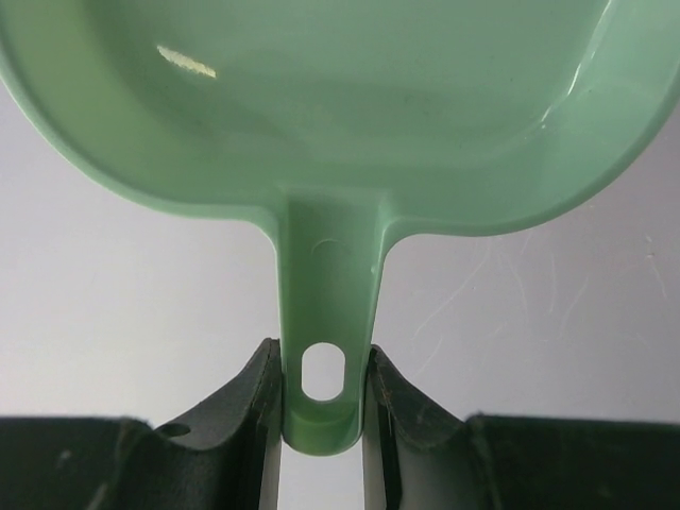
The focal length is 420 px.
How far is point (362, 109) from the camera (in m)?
0.092
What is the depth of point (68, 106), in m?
0.082
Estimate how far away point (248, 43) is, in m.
0.087
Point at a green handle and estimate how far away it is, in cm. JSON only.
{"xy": [332, 243], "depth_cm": 9.8}
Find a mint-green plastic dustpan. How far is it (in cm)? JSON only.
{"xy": [351, 126], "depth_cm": 9.3}
